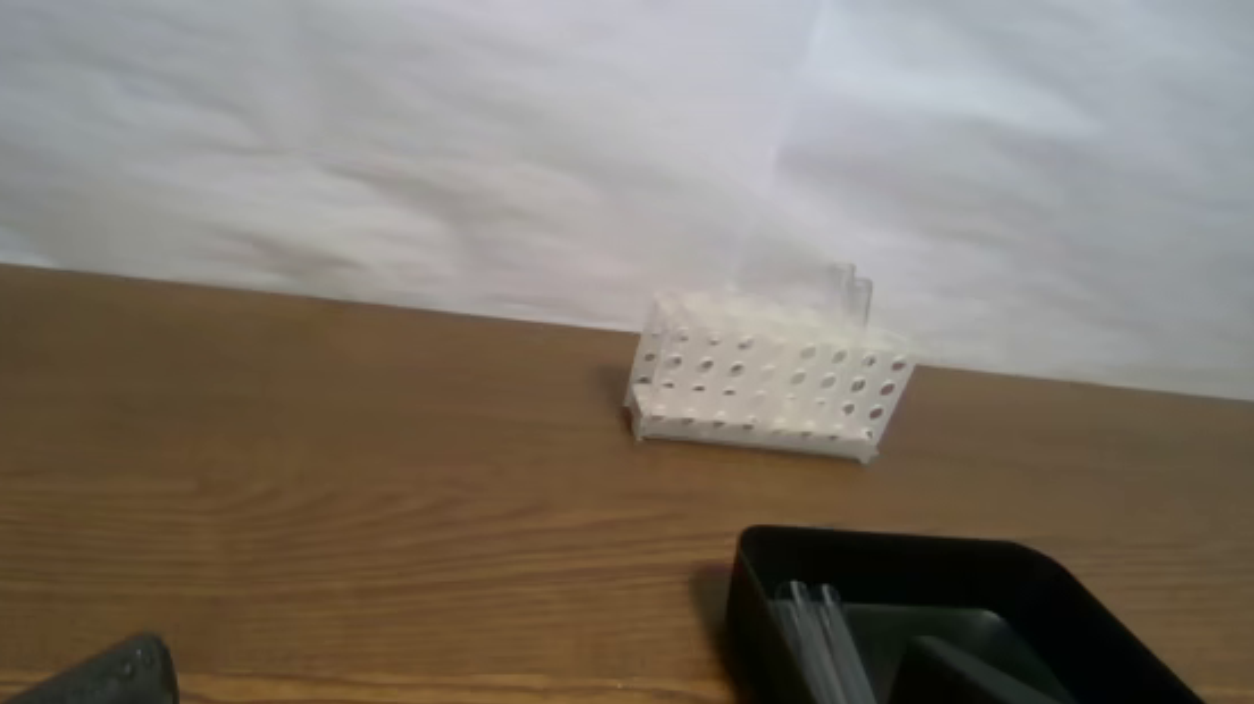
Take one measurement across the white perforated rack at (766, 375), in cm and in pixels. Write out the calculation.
Actual size ≈ 18.6 cm
Opposite edges: (641, 342), (909, 372)
Size in pixels = sqrt((909 - 641)^2 + (372 - 342)^2) = 270 px
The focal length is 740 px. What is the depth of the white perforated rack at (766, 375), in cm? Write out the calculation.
Distance = focal length * actual size / size in pixels = 740 * 18.6 / 270 = 51.0 cm
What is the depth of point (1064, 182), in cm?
64.4
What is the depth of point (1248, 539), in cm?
53.2
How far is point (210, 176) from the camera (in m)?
0.565
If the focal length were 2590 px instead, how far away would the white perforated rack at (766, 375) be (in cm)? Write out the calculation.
Distance = focal length * actual size / size in pixels = 2590 * 18.6 / 270 = 178.4 cm
